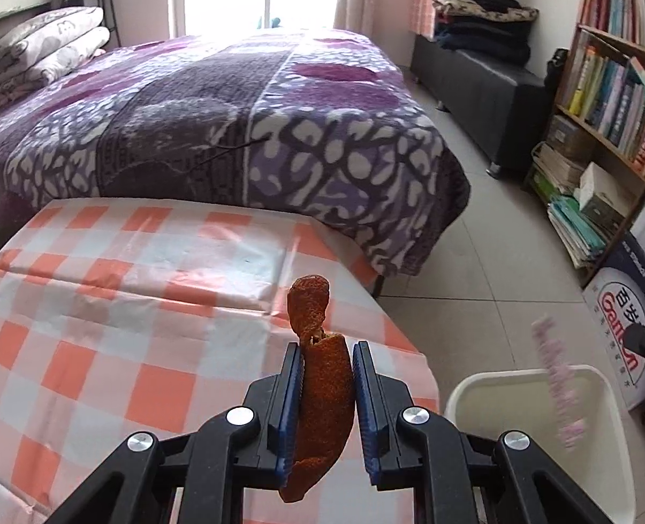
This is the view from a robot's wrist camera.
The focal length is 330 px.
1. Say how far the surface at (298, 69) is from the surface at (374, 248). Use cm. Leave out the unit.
44.9
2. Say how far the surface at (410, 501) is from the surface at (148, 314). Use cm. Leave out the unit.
28.1
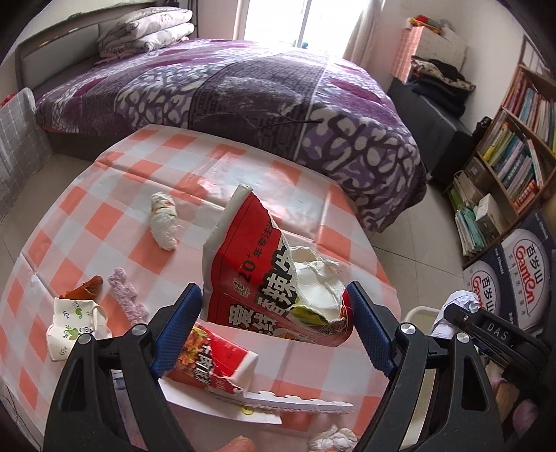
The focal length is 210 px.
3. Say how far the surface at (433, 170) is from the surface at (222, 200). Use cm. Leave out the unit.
113.1
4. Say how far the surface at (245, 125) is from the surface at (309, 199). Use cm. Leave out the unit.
21.4
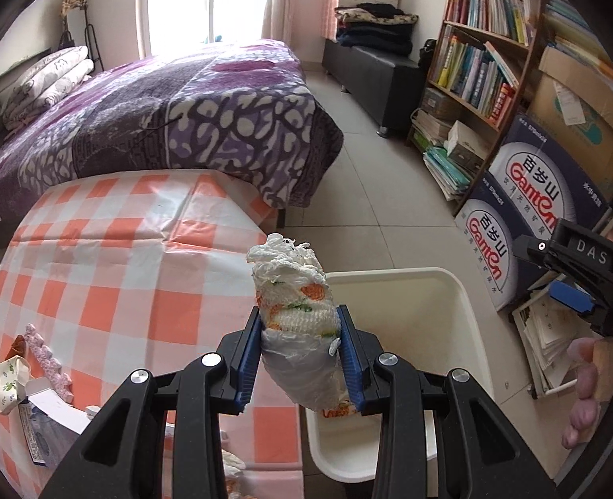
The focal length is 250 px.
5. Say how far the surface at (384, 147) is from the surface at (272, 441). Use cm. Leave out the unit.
112.2
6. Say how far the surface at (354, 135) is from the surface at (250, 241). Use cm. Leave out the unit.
94.5
